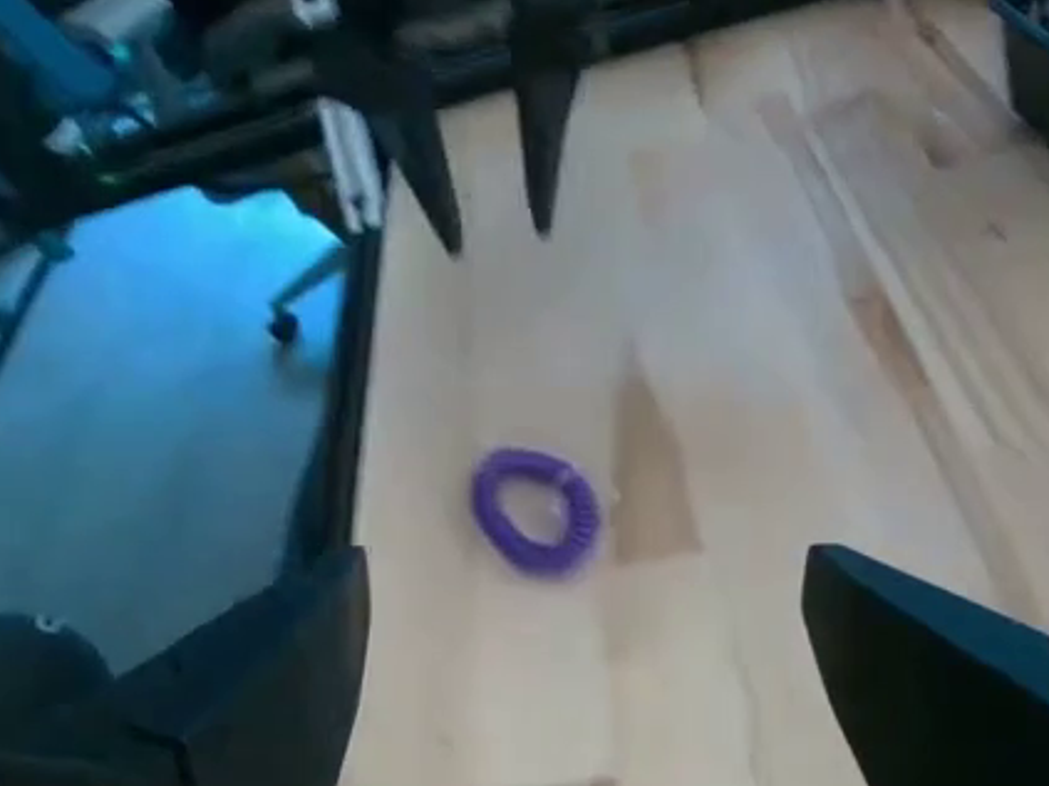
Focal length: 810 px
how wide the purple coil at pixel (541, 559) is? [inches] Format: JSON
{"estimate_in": 1.6}
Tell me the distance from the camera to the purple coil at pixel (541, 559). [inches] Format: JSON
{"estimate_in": 11.2}
